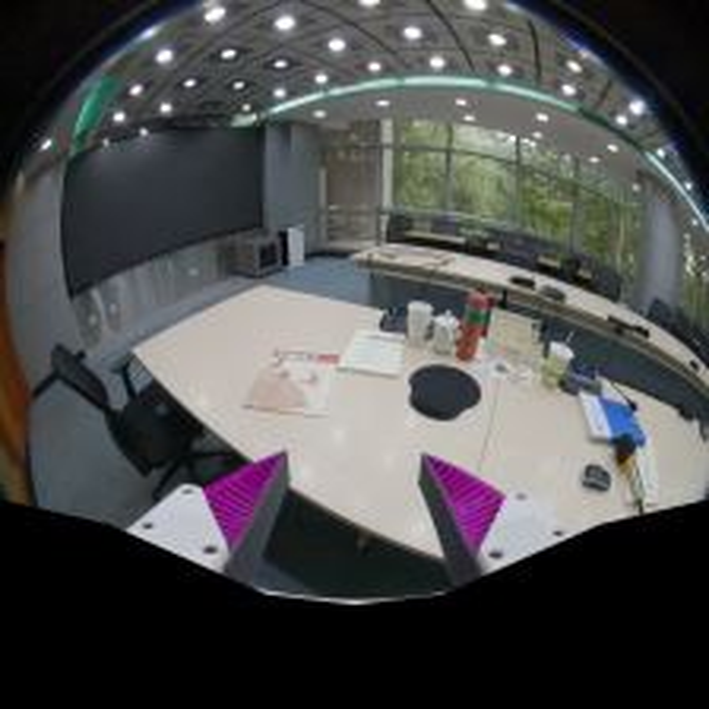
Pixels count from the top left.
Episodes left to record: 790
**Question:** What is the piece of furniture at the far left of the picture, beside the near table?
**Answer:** A black office chair

**Question:** Which one is farther, camera-wise: the large pale conference table located at x=318, y=444 or point x=283, y=134?
**Answer:** Of the large pale conference table located at x=318, y=444 and point x=283, y=134, the one sitting further away is point x=283, y=134.

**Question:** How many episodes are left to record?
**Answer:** 790 episodes

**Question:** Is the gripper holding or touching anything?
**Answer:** No, its jaws are open and there is nothing between them.

**Question:** From the camera, how far is point x=235, y=257 in feet?
**Answer:** Point x=235, y=257 has a depth from the camera of 14.2 feet.

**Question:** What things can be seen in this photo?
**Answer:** There are pale tables, black chairs, papers, cups, a red bottle, a black pad, a blue and white item, a large dark screen, windows and many ceiling lights.

**Question:** Which is further off, point x=394, y=213 or point x=257, y=213?
**Answer:** Between point x=257, y=213 and point x=394, y=213, the one that lies farther from the camera is point x=394, y=213.

**Question:** Give the 3D distance separating point x=257, y=213 and the large pale conference table located at x=318, y=444. (Unit: feet)
**Answer:** A straight line from point x=257, y=213 to the large pale conference table located at x=318, y=444 would be 16.1 feet long.

